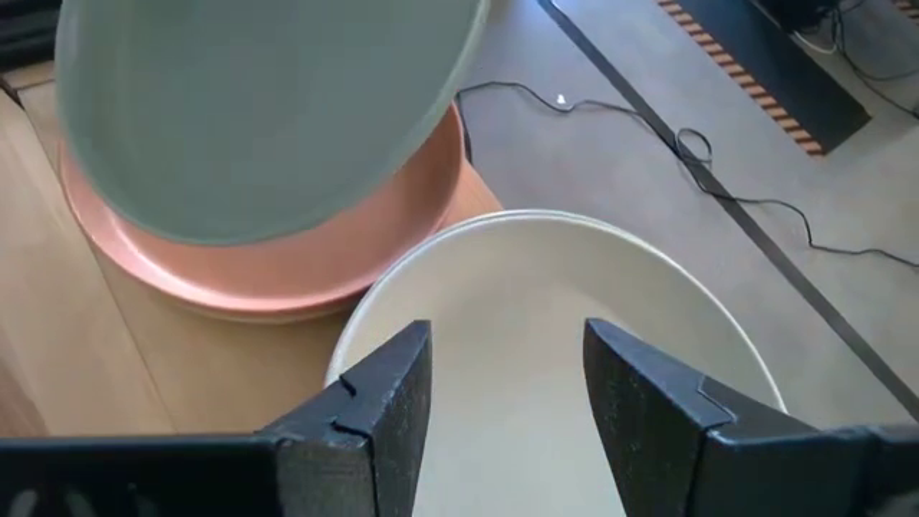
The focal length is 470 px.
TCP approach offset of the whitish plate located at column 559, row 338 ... 10 cm.
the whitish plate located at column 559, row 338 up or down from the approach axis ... Down.
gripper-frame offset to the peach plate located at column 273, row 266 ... Left by 11 cm, down by 3 cm and forward by 13 cm.
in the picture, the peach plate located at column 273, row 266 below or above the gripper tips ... Above.
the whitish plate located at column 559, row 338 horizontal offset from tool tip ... Right by 3 cm.
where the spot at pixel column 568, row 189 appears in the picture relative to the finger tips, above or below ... Above.
